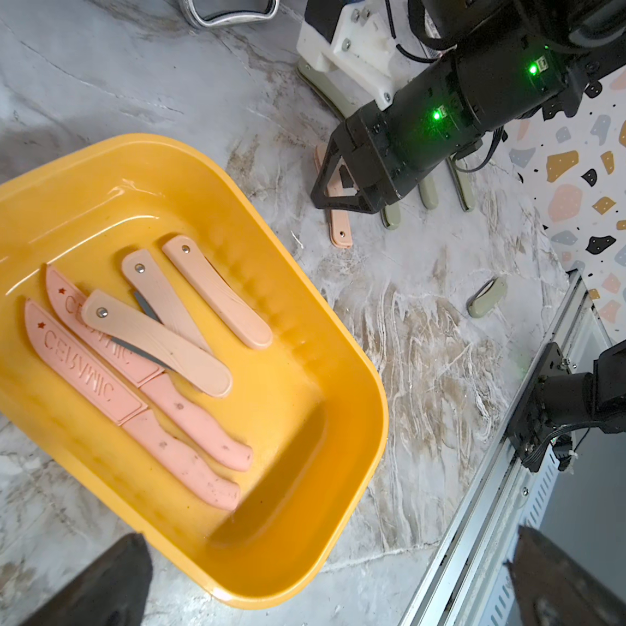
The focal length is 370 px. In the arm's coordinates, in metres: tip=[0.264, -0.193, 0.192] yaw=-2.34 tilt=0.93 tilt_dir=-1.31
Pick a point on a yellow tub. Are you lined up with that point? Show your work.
Yellow tub: pixel (135, 189)
Going straight down, the gripper lands at: (173, 494)
Offset right in the picture ≈ -0.050 m
Offset up in the picture ≈ 0.173 m
Picture right, in the arm's axes = (cos(yaw), sin(yaw)) = (cos(-2.34), sin(-2.34)) = (-0.696, -0.718)
Picture up, in the arm's axes = (-sin(yaw), cos(yaw)) = (0.718, -0.696)
Move = offset right × picture right + offset up × picture up = -0.050 × (-0.696, -0.718) + 0.173 × (0.718, -0.696) = (0.159, -0.085) m
New position = tip + move = (0.264, -0.193) + (0.159, -0.085) = (0.423, -0.278) m
Length of the move = √(0.159² + (-0.085)²) = 0.180 m
Lined up (within 0.02 m)? 0.180 ≥ 0.02, so no
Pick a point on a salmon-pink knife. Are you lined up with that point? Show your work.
Salmon-pink knife: pixel (54, 342)
Going straight down, the gripper lands at: (173, 494)
Offset right in the picture ≈ -0.076 m
Offset up in the picture ≈ 0.081 m
Picture right, in the arm's axes = (cos(yaw), sin(yaw)) = (cos(-2.34), sin(-2.34)) = (-0.696, -0.718)
Picture up, in the arm's axes = (-sin(yaw), cos(yaw)) = (0.718, -0.696)
Move = offset right × picture right + offset up × picture up = -0.076 × (-0.696, -0.718) + 0.081 × (0.718, -0.696) = (0.111, -0.002) m
New position = tip + move = (0.264, -0.193) + (0.111, -0.002) = (0.375, -0.195) m
Length of the move = √(0.111² + (-0.002)²) = 0.111 m
Lined up (within 0.02 m)? 0.111 ≥ 0.02, so no
